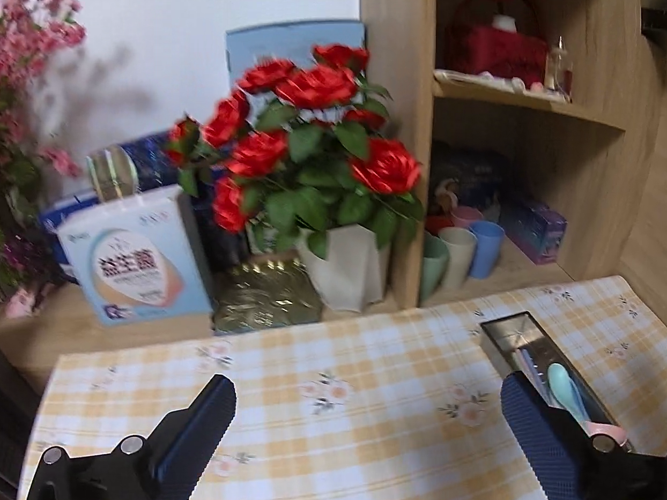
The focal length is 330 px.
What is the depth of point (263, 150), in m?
0.30
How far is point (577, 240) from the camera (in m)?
0.62
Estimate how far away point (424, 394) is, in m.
0.41
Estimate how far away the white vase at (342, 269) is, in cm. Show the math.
Physical size ~ 12.8 cm
Opposite edges: (309, 275), (388, 263)
Size in the image = sqrt((388 - 309)**2 + (275 - 263)**2) = 80 px
Depth = focal length * physical size / size in the image = 330 * 12.8 / 80 = 52.8 cm
